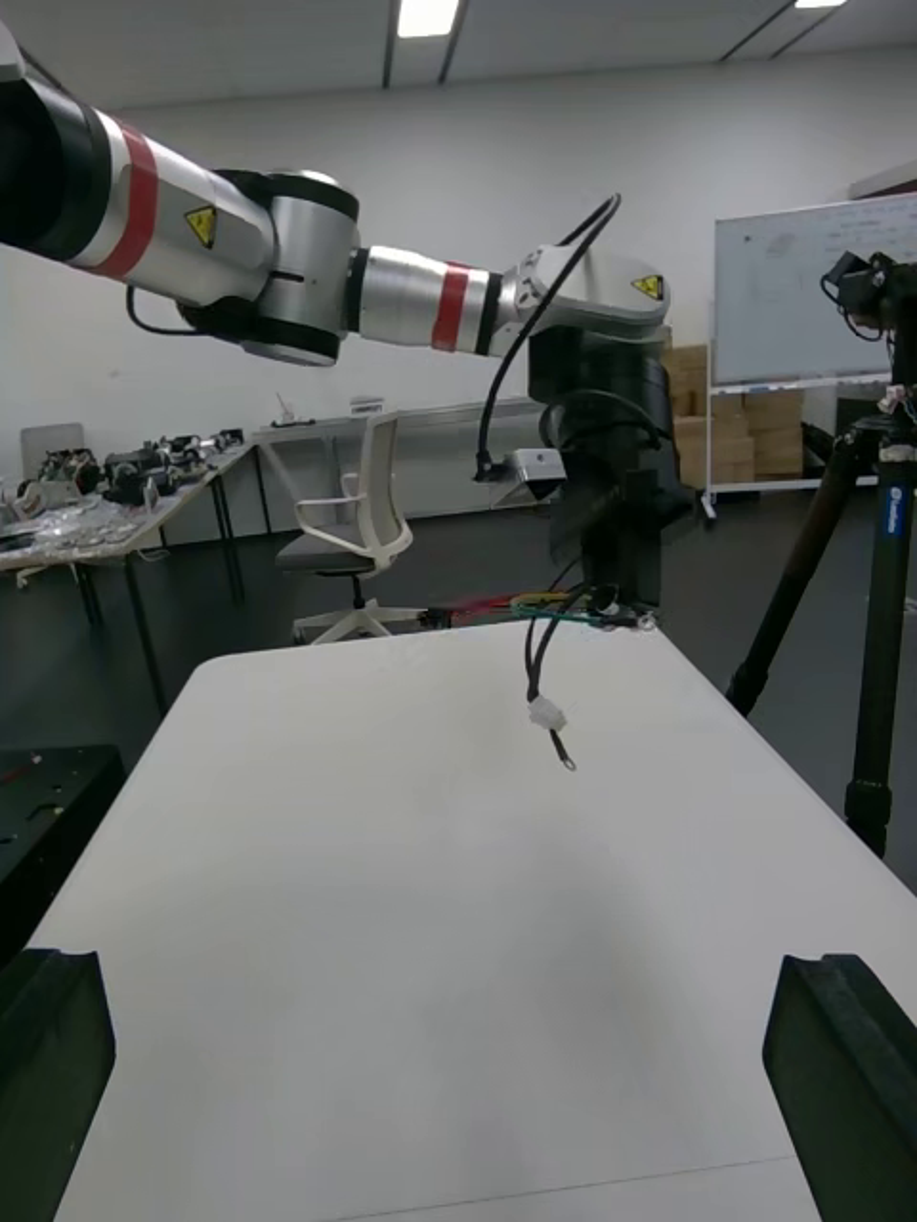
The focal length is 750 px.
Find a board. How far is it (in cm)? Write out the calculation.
Location: (768, 308)
Edges: (814, 209), (814, 379)
Size in pixels = 379 - 209 = 170 px
Real size ≈ 91.6 cm
Distance = focal length · real size / size in pixels = 750 · 91.6 / 170 = 404.1 cm
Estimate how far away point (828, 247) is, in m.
4.185
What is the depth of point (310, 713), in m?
0.983
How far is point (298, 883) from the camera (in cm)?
66.4
